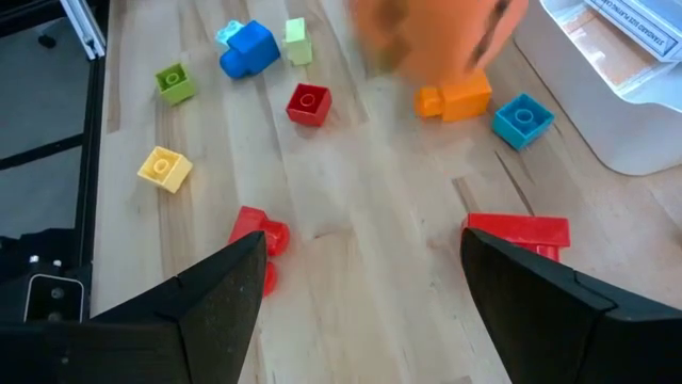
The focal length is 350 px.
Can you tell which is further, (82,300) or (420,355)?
(82,300)

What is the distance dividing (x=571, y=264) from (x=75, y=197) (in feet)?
1.435

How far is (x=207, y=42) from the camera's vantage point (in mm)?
406

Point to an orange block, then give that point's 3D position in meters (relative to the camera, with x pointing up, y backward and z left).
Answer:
(457, 101), at (0.072, -0.283, -0.097)

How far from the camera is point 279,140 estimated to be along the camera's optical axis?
1.078ft

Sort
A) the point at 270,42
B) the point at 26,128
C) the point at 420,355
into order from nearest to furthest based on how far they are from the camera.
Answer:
1. the point at 420,355
2. the point at 270,42
3. the point at 26,128

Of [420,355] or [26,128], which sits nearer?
[420,355]

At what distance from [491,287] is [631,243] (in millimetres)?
226

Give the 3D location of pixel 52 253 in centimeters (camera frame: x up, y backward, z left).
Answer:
(-5.3, -29.1, 24.3)

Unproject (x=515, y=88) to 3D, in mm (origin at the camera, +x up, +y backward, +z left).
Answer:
(92, -311, -158)

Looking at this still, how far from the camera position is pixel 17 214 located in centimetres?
146.3

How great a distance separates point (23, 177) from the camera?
1.546m

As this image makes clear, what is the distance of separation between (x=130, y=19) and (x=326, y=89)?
0.323 meters

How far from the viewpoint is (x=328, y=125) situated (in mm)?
327

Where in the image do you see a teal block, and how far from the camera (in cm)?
[521, 118], 28.0 cm

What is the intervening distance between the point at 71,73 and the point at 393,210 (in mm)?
2175

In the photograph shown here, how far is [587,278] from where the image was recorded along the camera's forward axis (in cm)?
7.1

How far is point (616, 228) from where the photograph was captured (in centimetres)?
24.7

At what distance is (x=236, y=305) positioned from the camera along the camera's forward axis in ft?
0.263
